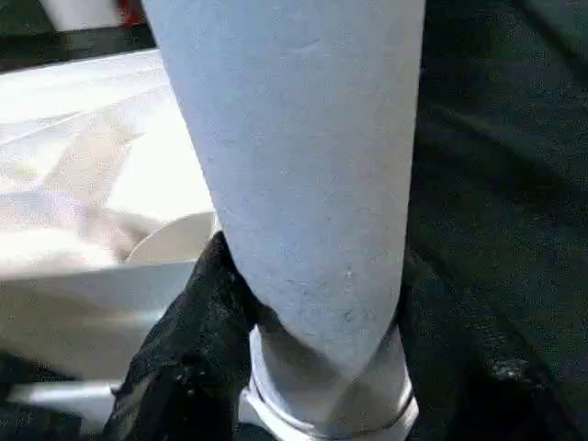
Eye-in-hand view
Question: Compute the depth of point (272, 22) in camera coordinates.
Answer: 4.4 cm

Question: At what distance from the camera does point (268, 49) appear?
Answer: 4.5 cm

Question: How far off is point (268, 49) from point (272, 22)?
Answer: 0.3 cm

